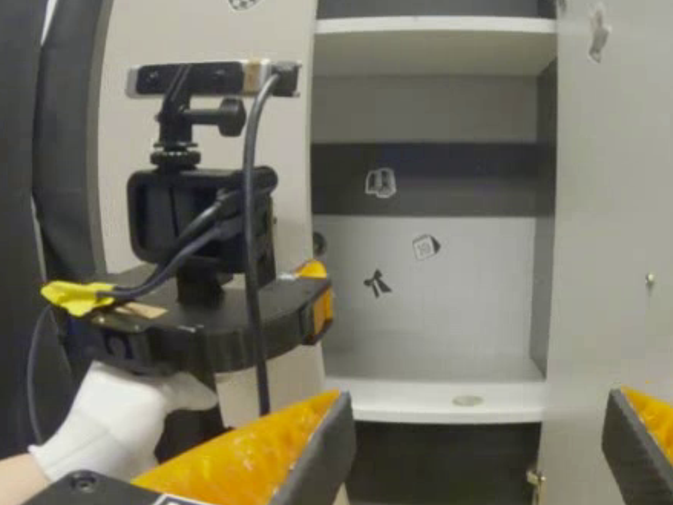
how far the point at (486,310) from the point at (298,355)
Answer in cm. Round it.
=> 41 centimeters
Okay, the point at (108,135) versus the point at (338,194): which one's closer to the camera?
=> the point at (108,135)
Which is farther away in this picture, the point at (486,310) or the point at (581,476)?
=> the point at (486,310)
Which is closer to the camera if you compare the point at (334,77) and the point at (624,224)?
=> the point at (624,224)
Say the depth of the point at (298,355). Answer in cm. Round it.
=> 50 centimeters
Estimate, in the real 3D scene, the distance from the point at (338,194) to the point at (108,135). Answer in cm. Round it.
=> 40 centimeters
